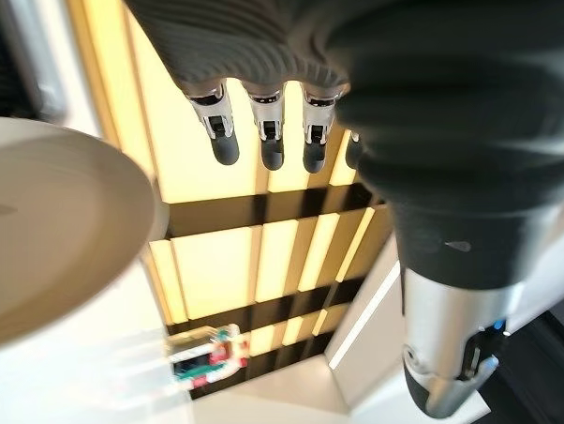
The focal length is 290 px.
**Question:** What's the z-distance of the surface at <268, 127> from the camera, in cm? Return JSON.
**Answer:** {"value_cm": 16.7}

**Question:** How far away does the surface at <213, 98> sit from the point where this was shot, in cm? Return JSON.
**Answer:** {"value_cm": 12.7}

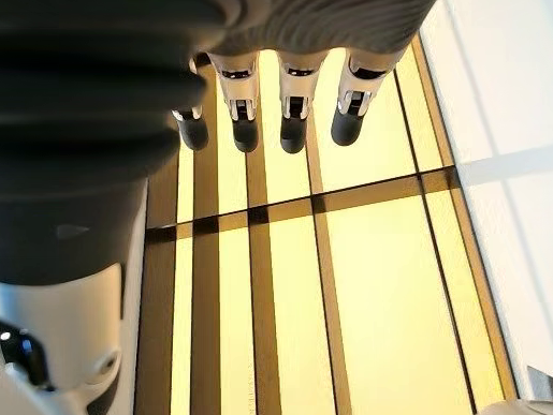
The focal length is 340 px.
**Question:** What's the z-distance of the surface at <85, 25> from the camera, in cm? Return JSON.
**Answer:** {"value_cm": 4.8}

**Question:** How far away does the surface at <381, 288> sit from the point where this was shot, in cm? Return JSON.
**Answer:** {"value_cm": 67.8}

